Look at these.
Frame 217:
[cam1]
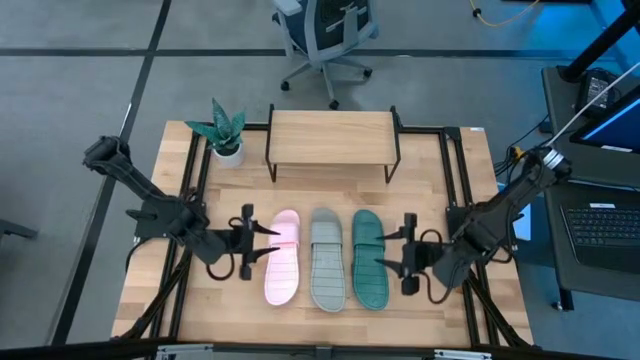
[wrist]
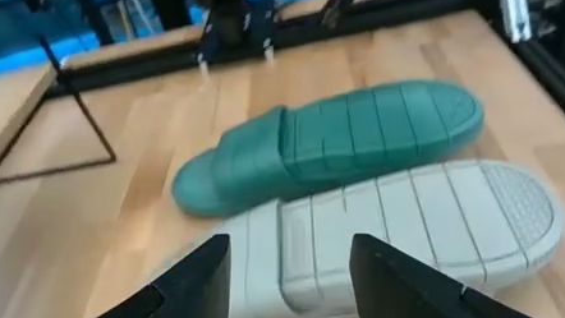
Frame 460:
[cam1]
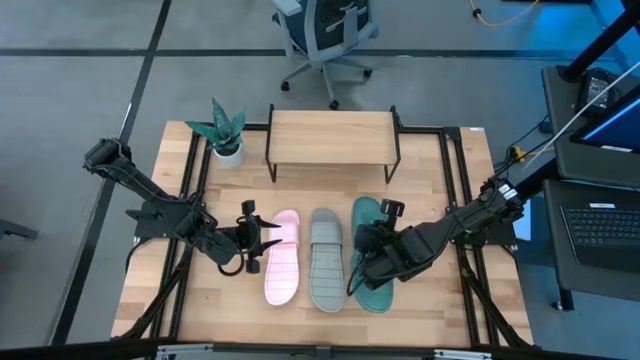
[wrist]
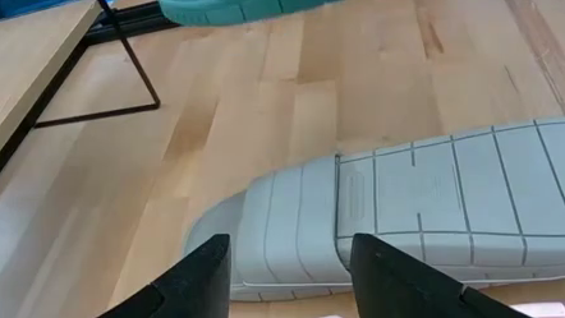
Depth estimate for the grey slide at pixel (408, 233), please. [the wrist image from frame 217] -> It's roughly 0.294 m from the lens.
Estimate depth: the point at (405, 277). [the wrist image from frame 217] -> It's roughly 0.081 m from the lens.
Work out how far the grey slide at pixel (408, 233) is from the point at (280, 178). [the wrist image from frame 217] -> I get 0.131 m.
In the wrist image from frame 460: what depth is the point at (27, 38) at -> The point at (27, 38) sits about 0.399 m away.
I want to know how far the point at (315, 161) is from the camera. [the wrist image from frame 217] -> Around 0.378 m.
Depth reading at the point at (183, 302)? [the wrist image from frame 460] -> About 0.067 m from the camera.
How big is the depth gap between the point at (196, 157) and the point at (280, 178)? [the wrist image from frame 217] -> By about 0.084 m.
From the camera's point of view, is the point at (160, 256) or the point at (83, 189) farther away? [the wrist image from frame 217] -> The farther one is the point at (83, 189).
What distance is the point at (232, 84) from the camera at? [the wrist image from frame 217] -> 0.632 m.
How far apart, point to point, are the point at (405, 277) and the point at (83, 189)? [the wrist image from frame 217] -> 0.508 m
